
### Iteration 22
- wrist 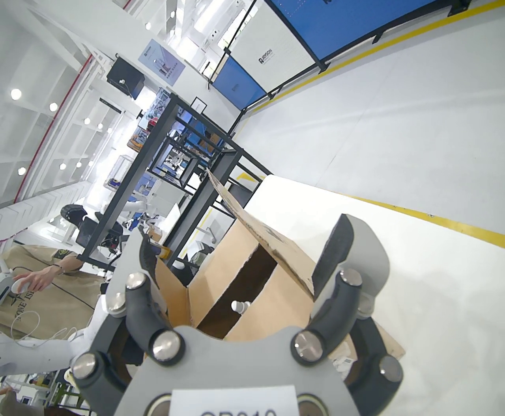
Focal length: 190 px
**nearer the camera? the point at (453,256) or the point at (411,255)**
the point at (453,256)

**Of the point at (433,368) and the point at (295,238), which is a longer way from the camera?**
the point at (295,238)


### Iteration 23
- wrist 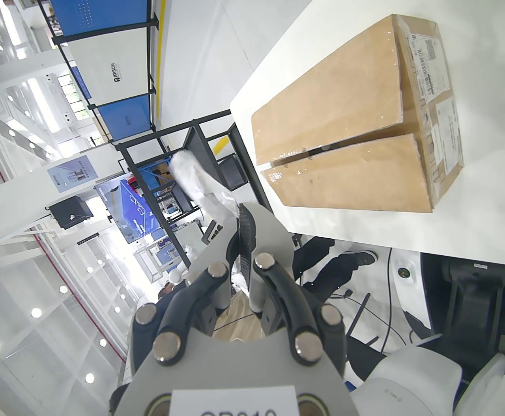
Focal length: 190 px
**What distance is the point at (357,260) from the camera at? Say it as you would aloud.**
one hundred thirty-nine centimetres

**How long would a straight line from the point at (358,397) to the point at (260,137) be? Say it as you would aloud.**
sixty-four centimetres

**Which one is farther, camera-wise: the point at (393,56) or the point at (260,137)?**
the point at (260,137)


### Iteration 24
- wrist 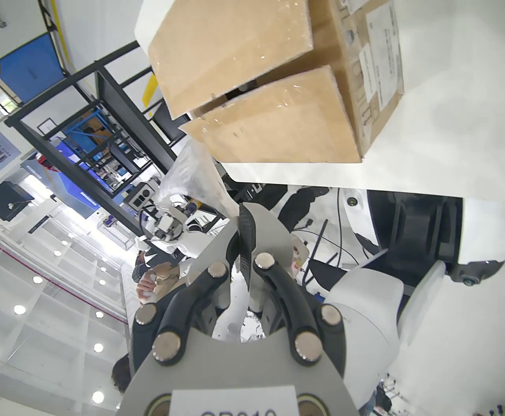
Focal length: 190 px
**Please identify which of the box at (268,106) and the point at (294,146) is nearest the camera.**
the box at (268,106)

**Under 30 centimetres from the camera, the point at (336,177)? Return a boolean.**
false

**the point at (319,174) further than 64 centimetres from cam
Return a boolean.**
false

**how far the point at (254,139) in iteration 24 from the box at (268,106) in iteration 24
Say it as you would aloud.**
eight centimetres

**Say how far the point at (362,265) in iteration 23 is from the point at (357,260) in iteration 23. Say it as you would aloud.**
nineteen centimetres

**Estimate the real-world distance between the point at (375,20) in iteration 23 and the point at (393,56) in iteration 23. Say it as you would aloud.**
twenty-one centimetres

